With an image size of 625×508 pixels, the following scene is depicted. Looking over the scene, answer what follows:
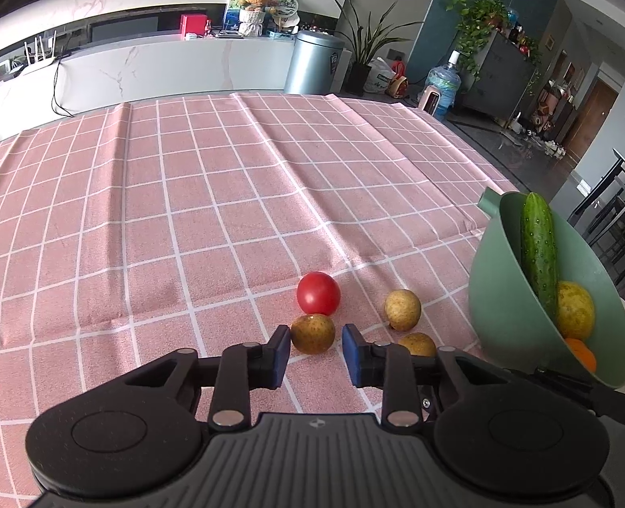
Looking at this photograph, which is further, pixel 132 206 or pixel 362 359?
pixel 132 206

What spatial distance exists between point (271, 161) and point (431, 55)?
2.625 m

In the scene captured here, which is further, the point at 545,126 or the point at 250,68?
the point at 545,126

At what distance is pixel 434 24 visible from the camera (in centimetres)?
176.5

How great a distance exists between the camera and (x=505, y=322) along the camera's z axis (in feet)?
0.517

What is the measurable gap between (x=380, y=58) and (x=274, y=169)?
2.107m

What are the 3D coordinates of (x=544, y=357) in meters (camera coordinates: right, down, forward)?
(0.139, 0.061, 0.130)

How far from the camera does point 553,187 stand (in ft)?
6.839

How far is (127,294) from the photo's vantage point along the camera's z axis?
0.161m

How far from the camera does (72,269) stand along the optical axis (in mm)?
160

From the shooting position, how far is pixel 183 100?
0.356 meters

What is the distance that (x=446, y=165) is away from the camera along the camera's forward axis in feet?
1.333

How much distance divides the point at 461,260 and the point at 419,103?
2.145 meters

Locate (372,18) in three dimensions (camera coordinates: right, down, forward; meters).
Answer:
(0.408, -1.630, 1.555)

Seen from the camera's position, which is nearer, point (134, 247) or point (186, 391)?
point (186, 391)

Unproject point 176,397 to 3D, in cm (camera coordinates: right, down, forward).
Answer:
(-3.5, 3.7, 6.5)

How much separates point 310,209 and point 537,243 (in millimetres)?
203

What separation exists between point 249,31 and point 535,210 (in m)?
1.688

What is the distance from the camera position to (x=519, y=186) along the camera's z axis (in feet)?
5.366

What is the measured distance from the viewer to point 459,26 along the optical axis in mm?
1792

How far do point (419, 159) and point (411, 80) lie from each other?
2.385m

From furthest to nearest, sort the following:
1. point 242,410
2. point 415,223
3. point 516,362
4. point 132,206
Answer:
point 415,223 → point 132,206 → point 516,362 → point 242,410

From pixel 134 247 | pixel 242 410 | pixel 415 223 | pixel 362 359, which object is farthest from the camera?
pixel 415 223
